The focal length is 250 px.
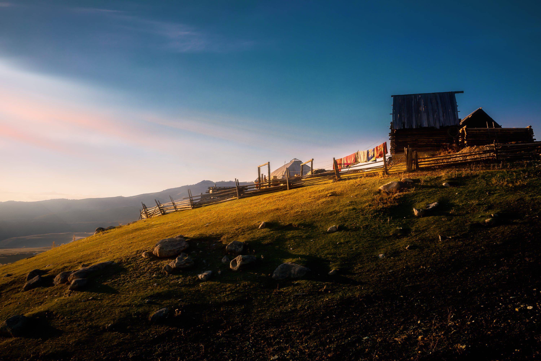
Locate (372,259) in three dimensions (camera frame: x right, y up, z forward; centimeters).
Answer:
(353, -271, 852)

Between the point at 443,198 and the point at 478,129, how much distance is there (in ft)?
45.3

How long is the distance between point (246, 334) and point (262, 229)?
21.5ft

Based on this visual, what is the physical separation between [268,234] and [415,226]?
6319 millimetres

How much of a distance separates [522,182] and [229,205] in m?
19.3

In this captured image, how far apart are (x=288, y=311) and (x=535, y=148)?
1880cm

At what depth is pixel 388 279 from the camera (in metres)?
7.27

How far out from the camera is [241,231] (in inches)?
499

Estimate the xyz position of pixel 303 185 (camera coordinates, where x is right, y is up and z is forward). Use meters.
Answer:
(3.26, -0.49, 24.22)

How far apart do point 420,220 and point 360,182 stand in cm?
739

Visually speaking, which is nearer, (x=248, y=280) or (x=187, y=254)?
(x=248, y=280)

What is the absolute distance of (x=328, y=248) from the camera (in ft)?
32.0

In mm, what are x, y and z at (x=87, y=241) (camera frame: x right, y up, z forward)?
(-15360, -5105, 20781)

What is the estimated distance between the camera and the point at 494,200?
10523 mm

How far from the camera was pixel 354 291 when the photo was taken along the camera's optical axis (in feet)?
22.9

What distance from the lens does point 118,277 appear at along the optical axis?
10195 millimetres

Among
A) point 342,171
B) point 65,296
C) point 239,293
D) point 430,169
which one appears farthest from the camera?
point 342,171

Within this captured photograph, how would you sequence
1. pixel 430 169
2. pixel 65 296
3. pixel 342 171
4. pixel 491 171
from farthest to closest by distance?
pixel 342 171, pixel 430 169, pixel 491 171, pixel 65 296

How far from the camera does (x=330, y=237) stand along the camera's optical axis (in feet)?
34.8

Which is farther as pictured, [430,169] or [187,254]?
[430,169]

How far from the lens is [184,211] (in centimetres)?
2847

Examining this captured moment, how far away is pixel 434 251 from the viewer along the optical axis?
321 inches

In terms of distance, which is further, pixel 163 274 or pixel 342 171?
pixel 342 171
